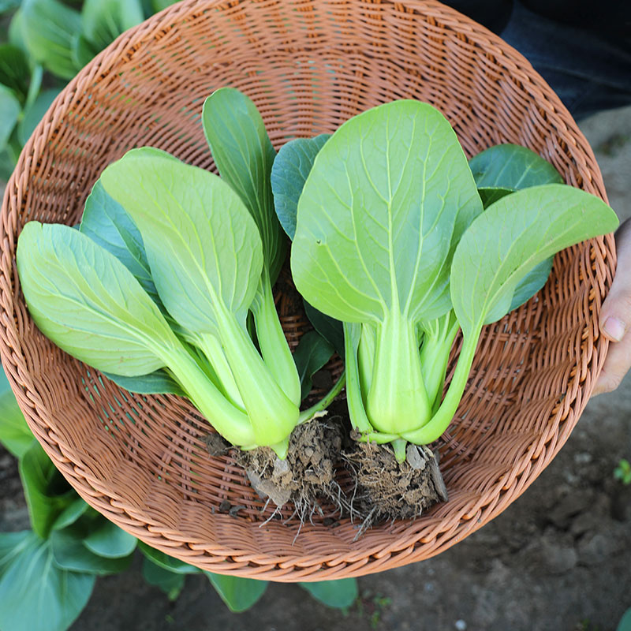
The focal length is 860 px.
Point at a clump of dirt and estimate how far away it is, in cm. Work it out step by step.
Pixel: (300, 468)
Opposite edges: (256, 491), (341, 446)
Size in pixels = sqrt((341 - 256)^2 + (491 - 446)^2) = 96 px
True size ≈ 5.9 cm
Distance from the camera = focal length * true size / size in pixels = 860 * 5.9 / 96 = 52.9 cm
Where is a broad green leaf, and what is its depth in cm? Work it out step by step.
Pixel: (384, 215)
Opposite edges: (348, 321), (422, 103)
Size in pixels = sqrt((422 - 348)^2 + (321 - 103)^2) = 230 px
True size ≈ 12.6 cm
Distance from the camera = focal length * true size / size in pixels = 860 * 12.6 / 230 = 47.1 cm
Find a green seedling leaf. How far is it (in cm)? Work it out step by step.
Pixel: (246, 163)
Opposite edges: (221, 89), (278, 274)
Size in pixels = sqrt((278 - 221)^2 + (274 - 89)^2) = 194 px
True size ≈ 11.8 cm
Distance from the camera = focal length * true size / size in pixels = 860 * 11.8 / 194 = 52.3 cm
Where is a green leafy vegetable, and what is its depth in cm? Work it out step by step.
Pixel: (417, 259)
Opposite edges: (395, 451), (439, 113)
Size in pixels = sqrt((439 - 395)^2 + (451 - 113)^2) = 341 px
True size ≈ 19.0 cm
Distance from the camera = focal length * true size / size in pixels = 860 * 19.0 / 341 = 47.9 cm
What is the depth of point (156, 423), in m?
0.579
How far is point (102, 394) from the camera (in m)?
0.565
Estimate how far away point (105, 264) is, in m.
0.492
